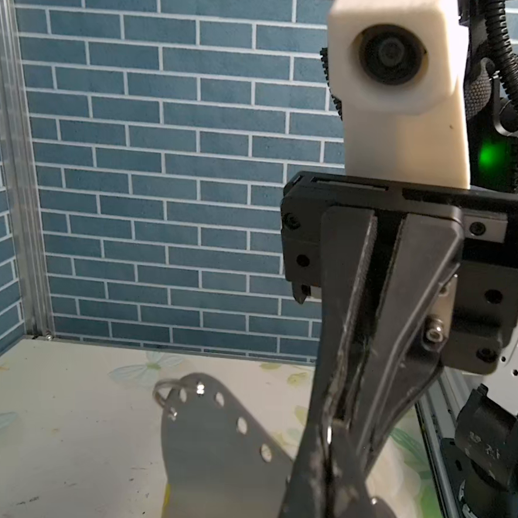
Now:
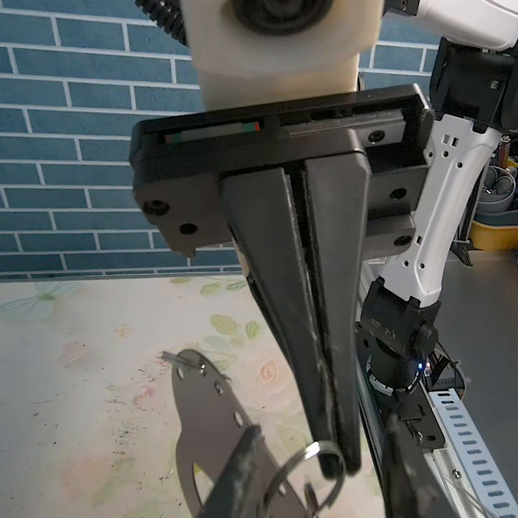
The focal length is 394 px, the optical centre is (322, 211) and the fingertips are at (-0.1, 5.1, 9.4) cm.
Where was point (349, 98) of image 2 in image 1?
[461, 191]
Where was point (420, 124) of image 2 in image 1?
out of view
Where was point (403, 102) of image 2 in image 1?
[510, 207]
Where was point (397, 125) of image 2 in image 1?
[499, 222]
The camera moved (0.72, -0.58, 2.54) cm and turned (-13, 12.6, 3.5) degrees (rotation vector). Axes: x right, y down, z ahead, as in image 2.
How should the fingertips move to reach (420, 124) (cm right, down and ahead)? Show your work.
Same point in image 1: out of view, so can't triangulate
Depth ≈ 12.4 cm
Right of the camera = (x − centre x) × depth ÷ focal length = (420 − 322) × 12.4 ÷ 394 = 3.1 cm
Down from the camera = (y − centre y) × depth ÷ focal length = (124 − 211) × 12.4 ÷ 394 = -2.7 cm
Offset = (right, down, depth) − fingertips = (3.1, -2.7, 12.4) − (-0.1, 5.1, 9.4) = (3.2, -7.8, 3.0) cm
If I closed now, would that point be between the fingertips? no
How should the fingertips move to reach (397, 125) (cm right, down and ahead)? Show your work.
Same point in image 1: (499, 222)
Lens distortion: small
Without the rotation = (499, 222) rotated by (13, -12.6, -3.5) degrees = (403, 126)
Disparity in x = 403 − 397 = 6 px, too small to triangulate
Depth ≈ 12.3 cm
Right of the camera ≈ 2.4 cm
Down from the camera ≈ -2.5 cm
Offset = (right, down, depth) − fingertips = (2.4, -2.5, 12.3) − (-0.1, 5.1, 9.4) = (2.5, -7.6, 2.9) cm
If I closed now, would that point be between the fingertips? no
